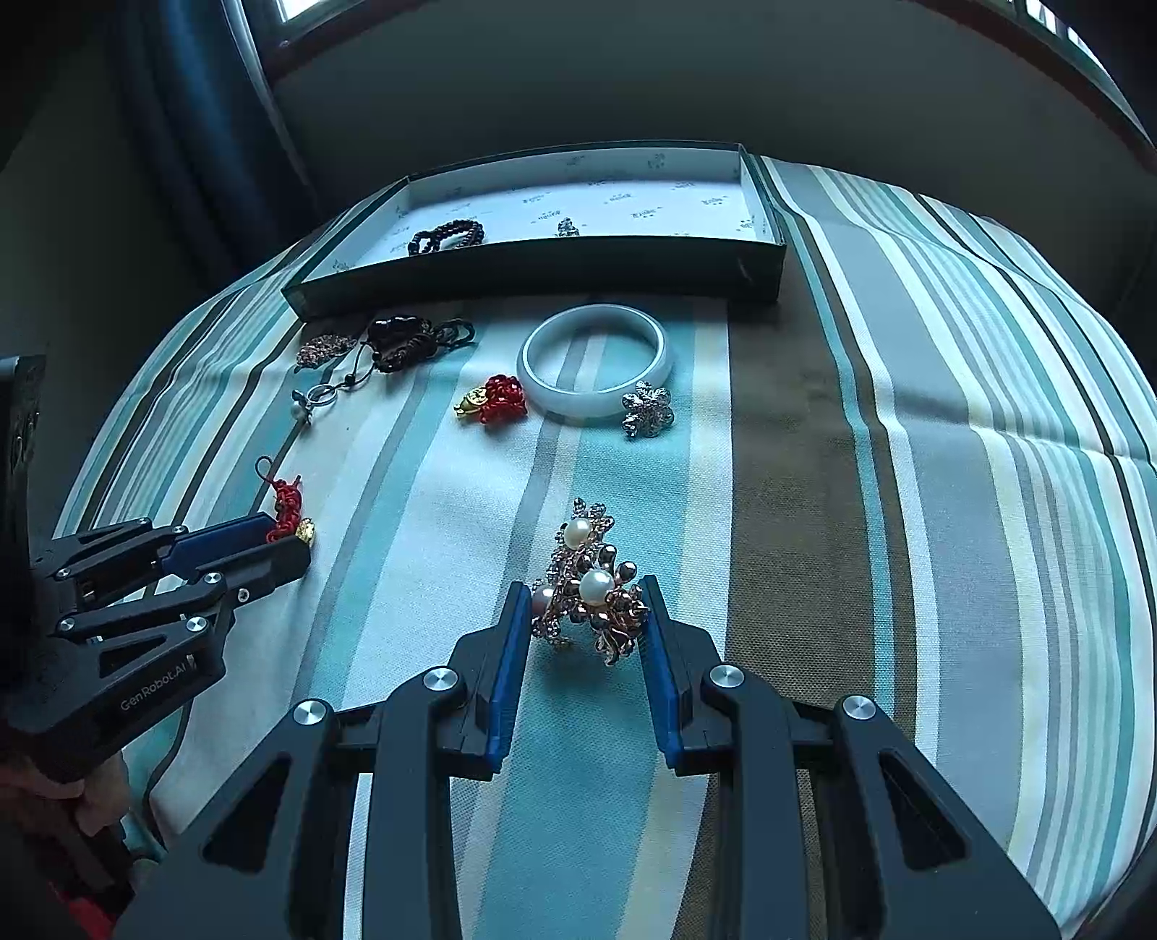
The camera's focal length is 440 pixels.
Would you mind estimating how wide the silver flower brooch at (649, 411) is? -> roughly 1.9 cm
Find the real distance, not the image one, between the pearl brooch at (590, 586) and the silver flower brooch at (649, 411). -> roughly 8.2 cm
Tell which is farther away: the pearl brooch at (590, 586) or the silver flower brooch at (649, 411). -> the silver flower brooch
